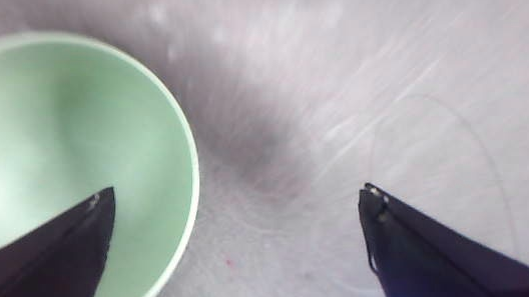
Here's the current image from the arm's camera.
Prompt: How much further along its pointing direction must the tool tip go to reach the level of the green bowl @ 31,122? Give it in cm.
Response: 13.7 centimeters.

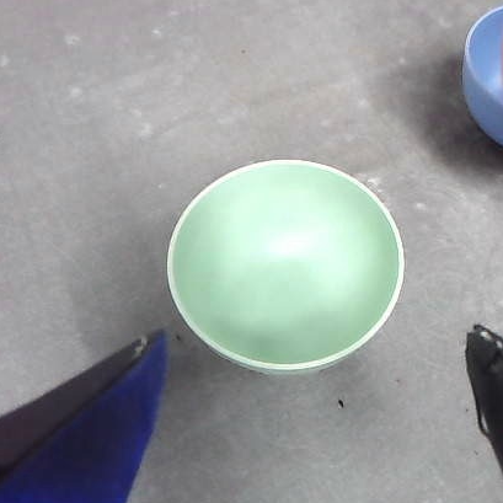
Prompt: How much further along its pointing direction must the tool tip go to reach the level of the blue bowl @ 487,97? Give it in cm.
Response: 33.9 centimeters.

